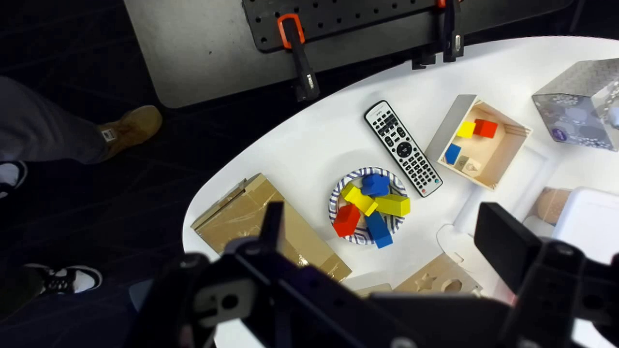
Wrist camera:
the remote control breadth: 0.050 m
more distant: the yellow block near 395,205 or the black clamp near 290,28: the yellow block
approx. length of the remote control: 0.205 m
